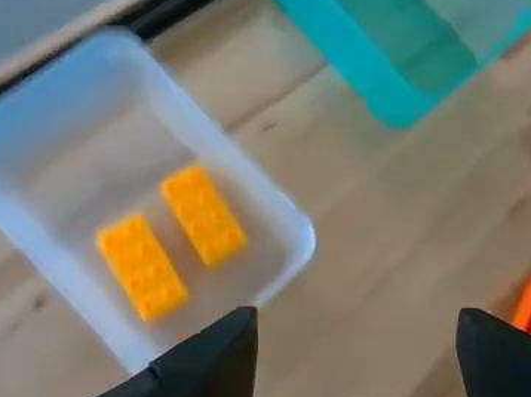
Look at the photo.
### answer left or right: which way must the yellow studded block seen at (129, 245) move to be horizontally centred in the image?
right

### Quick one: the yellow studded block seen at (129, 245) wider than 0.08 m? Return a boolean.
false

